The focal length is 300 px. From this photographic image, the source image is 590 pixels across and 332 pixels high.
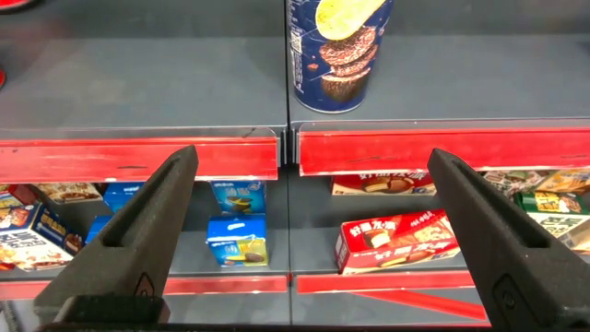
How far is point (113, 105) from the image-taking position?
272 millimetres

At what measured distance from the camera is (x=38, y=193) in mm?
599

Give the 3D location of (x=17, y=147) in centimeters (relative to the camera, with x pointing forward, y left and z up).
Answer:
(24.9, 23.0, 1.5)

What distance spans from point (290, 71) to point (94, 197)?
0.536m

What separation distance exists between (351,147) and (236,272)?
375mm

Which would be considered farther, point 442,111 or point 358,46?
point 442,111

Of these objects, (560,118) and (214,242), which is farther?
(214,242)

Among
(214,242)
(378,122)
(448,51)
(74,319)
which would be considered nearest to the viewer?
(74,319)

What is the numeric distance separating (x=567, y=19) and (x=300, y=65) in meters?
0.323

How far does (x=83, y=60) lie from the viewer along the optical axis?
31.3 cm

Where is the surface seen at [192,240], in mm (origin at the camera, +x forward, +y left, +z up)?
(562, 189, -140)

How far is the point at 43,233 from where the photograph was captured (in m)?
0.484

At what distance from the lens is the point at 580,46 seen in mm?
304

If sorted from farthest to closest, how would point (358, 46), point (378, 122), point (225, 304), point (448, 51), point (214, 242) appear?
point (225, 304)
point (214, 242)
point (448, 51)
point (378, 122)
point (358, 46)

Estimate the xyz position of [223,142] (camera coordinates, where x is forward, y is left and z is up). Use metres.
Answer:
(0.256, 0.059, 0.019)

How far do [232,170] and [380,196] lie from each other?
1.379 ft

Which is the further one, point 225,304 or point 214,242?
point 225,304

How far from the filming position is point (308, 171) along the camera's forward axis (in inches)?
10.46

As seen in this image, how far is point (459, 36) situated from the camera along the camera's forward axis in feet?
1.045

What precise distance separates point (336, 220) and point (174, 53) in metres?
0.409

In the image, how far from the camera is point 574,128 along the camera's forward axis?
0.250m

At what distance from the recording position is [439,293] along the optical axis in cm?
73.6

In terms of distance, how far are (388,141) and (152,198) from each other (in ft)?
0.674
